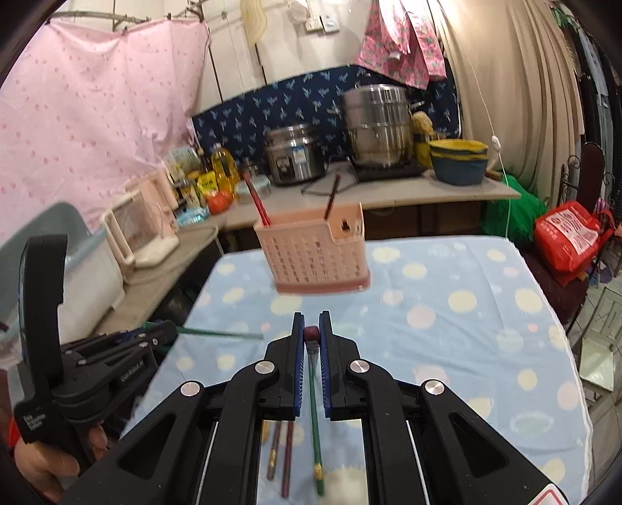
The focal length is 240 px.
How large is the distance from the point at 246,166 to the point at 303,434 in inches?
47.35

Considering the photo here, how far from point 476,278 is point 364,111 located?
2.258ft

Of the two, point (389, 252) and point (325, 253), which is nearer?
point (325, 253)

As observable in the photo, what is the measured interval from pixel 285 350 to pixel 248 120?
1357 millimetres

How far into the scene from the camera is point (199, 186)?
1.043 metres

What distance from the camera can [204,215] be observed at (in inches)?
36.03

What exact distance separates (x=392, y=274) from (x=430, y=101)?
1003 millimetres

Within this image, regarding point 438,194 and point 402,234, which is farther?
point 402,234

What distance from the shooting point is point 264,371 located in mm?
76

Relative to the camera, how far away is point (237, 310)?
46.9 centimetres

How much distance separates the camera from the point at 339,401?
67mm

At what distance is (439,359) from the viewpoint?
0.278 m

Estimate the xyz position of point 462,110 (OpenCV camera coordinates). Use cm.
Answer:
(73.3, -74.1, 83.7)

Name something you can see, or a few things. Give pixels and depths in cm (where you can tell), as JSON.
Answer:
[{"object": "counter", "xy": [408, 190], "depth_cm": 74.2}, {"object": "green chopstick", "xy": [315, 419], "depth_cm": 25.4}, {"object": "red bag", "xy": [567, 237]}, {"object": "maroon chopstick", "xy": [311, 333]}]

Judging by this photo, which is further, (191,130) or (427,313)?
(191,130)

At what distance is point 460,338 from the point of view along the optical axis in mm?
293

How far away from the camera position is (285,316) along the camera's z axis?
1.401 feet

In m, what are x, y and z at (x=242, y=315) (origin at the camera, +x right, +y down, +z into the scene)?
(-0.138, 0.106, 0.452)
